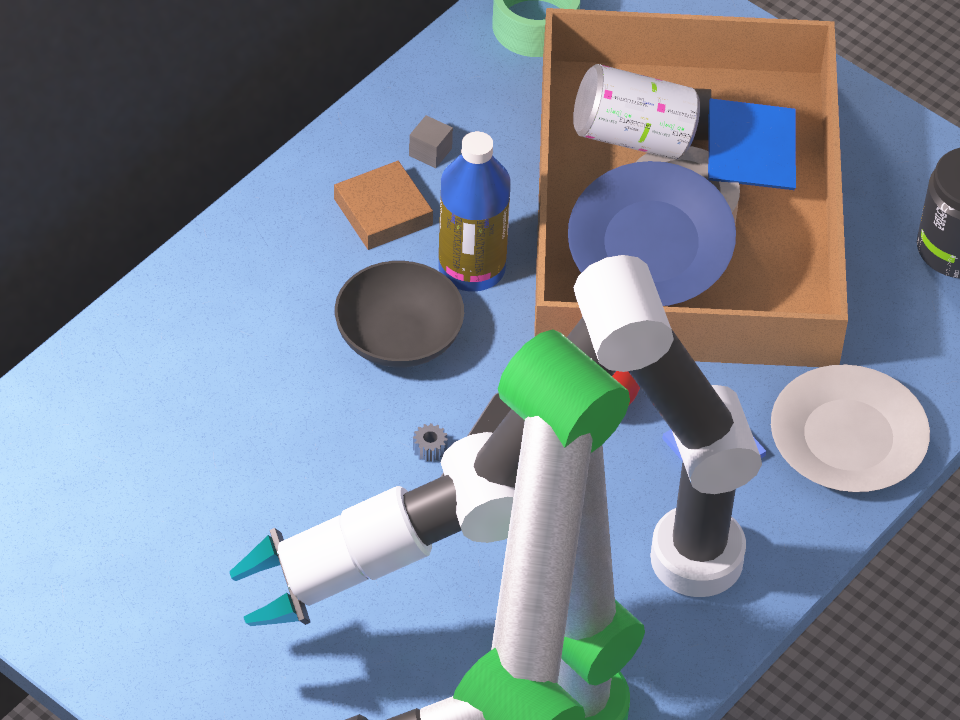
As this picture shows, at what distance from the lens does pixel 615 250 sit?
3208 mm

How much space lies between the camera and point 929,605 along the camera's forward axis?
3.872 meters

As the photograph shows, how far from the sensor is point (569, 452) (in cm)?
246.9

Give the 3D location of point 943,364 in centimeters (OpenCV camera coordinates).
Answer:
(45.6, 0.4, 319.2)

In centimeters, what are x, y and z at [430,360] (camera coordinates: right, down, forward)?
(-4.8, 0.0, 314.4)

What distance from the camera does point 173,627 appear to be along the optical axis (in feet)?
9.755

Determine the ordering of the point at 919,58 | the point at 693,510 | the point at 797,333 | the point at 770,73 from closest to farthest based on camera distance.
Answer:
the point at 693,510, the point at 797,333, the point at 770,73, the point at 919,58

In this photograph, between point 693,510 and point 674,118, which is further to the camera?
point 674,118

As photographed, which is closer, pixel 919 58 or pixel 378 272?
pixel 378 272

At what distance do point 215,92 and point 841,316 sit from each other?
69.9 cm

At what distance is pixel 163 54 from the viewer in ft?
10.577

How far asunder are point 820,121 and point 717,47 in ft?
0.438

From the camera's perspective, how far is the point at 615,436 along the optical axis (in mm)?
3125

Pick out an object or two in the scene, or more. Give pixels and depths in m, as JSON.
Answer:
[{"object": "block", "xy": [430, 141], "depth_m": 3.310}, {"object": "can", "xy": [636, 111], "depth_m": 3.211}]

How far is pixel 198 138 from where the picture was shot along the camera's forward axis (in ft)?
11.054

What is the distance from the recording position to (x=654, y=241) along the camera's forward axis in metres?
3.212

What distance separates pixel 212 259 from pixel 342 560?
1.666 ft

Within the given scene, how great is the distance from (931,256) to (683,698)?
57.9 cm
